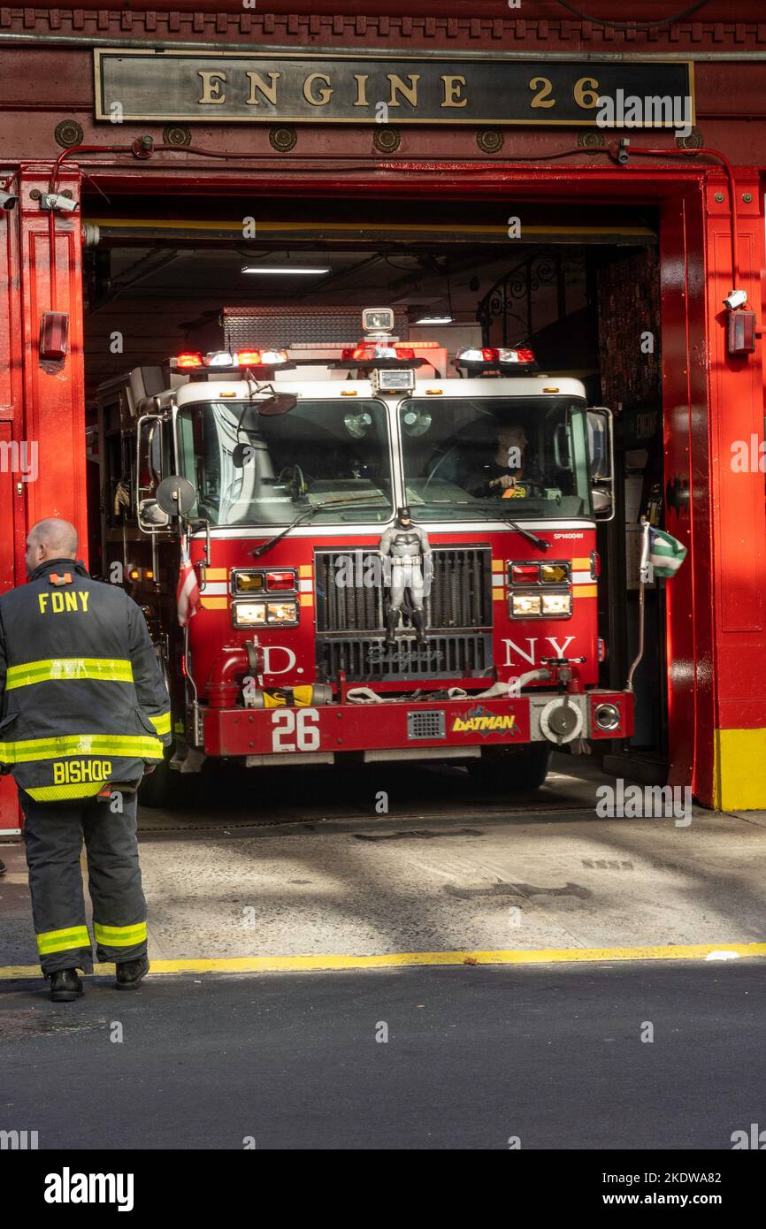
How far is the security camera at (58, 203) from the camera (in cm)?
1075.8
